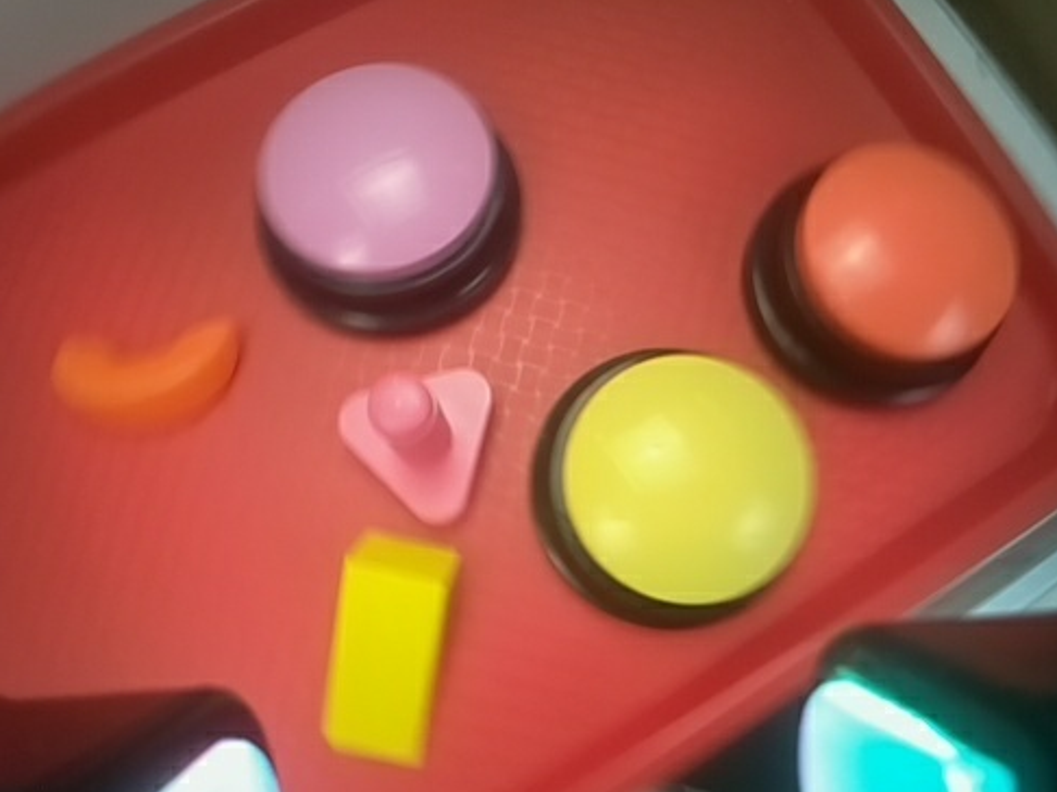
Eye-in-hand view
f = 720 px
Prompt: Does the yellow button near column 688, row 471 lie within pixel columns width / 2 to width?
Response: yes

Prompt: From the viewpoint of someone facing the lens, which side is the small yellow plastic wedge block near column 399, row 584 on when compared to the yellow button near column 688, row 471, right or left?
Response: right

